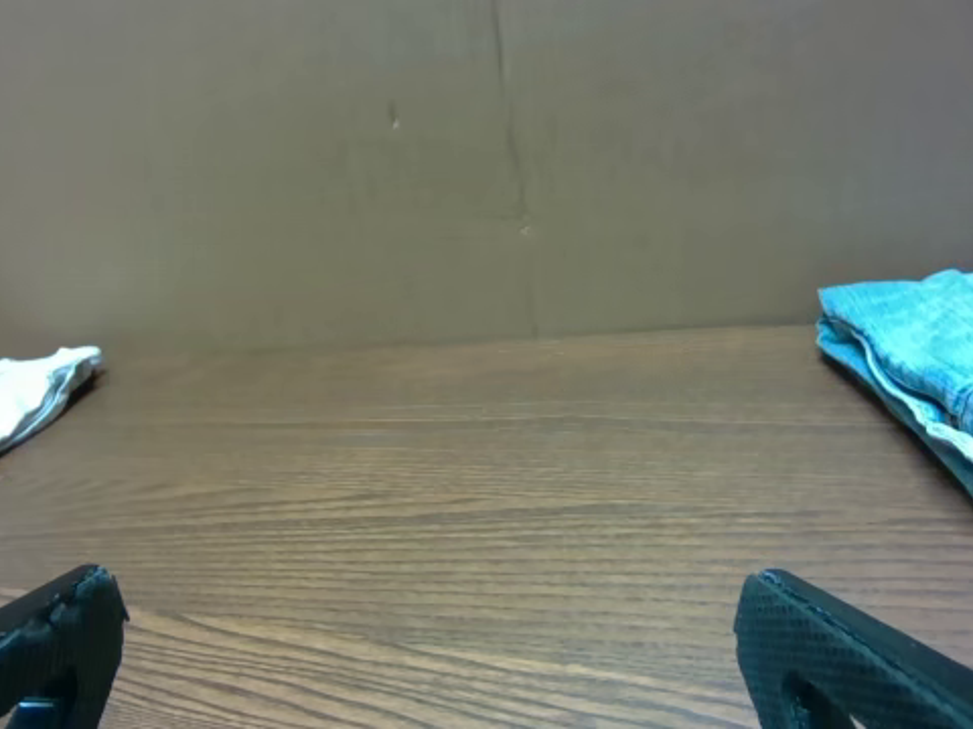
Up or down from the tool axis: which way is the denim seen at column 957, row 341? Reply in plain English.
Move down.
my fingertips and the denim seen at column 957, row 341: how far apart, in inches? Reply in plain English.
The denim seen at column 957, row 341 is 16.7 in away.
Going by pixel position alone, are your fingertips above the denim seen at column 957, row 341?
No.
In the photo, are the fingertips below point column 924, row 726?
No.
